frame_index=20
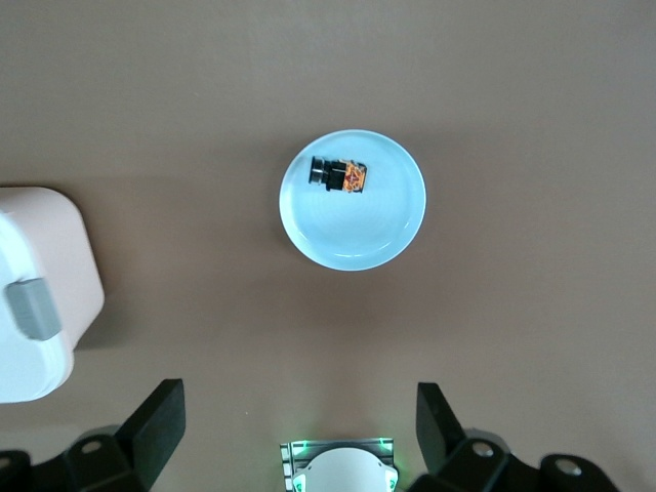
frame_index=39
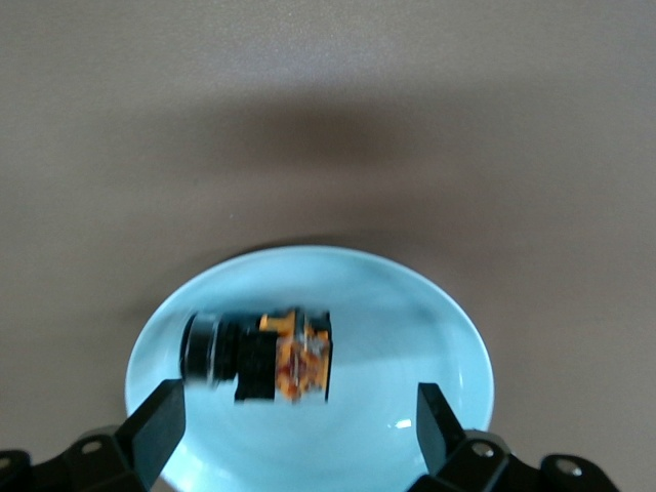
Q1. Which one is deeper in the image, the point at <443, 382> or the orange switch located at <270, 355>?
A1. The point at <443, 382>

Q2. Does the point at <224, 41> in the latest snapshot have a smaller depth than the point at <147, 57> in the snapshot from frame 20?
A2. Yes

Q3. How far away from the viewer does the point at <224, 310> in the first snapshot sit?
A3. 0.578 m

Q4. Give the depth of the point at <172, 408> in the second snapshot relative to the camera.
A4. 0.138 m

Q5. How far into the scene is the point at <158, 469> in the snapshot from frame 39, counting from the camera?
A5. 0.125 m

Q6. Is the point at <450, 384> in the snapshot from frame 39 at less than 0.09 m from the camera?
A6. No

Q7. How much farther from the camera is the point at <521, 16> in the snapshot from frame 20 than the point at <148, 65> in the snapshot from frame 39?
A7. 0.285 m

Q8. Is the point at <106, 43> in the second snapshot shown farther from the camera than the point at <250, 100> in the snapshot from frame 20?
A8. No

